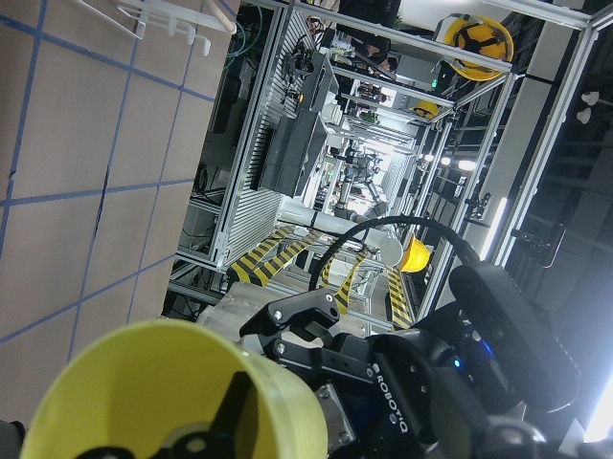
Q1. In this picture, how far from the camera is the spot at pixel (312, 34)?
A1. It's roughly 88.6 in from the lens.

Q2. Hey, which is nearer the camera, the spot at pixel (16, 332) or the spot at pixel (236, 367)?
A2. It's the spot at pixel (236, 367).

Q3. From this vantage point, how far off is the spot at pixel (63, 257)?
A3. 31.9 in, roughly.

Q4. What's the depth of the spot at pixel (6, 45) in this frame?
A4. Around 21.6 in.

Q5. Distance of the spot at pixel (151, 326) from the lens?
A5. It's roughly 5.3 in from the lens.

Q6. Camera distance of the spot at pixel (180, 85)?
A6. About 40.9 in.

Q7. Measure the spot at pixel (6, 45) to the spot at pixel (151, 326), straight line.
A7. 23.2 in or so.

